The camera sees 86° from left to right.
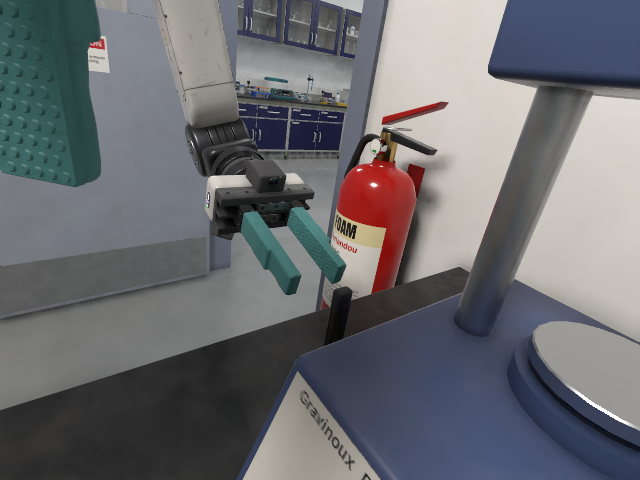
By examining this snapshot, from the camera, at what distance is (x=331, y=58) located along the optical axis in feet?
17.73

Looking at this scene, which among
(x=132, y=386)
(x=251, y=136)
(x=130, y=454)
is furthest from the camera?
(x=251, y=136)

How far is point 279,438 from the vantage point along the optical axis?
8.20 inches

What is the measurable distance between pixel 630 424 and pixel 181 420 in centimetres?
30.2

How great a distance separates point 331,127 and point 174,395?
16.753ft

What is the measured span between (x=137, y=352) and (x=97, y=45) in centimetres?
116.2

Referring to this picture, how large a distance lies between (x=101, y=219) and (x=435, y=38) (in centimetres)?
147.1

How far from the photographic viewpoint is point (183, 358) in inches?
13.93

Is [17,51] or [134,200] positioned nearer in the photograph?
[17,51]

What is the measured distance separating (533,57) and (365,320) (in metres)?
0.35

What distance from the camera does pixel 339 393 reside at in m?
0.19

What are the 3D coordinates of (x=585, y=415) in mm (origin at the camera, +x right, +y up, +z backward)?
(133, -88, -173)

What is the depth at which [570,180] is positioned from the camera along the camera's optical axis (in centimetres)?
48.1

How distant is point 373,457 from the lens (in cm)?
16.3

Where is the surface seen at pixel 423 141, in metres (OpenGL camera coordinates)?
(0.202, 0.192, -0.670)

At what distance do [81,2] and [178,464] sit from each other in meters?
0.29

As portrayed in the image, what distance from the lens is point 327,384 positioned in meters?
0.20

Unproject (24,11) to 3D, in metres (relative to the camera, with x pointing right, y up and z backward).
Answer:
(-0.066, 0.051, -0.077)

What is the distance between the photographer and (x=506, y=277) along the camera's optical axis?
0.769 feet

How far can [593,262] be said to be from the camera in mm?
473

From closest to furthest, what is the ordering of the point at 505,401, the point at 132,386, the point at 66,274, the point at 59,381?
the point at 505,401, the point at 132,386, the point at 59,381, the point at 66,274

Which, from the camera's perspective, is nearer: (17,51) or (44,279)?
(17,51)
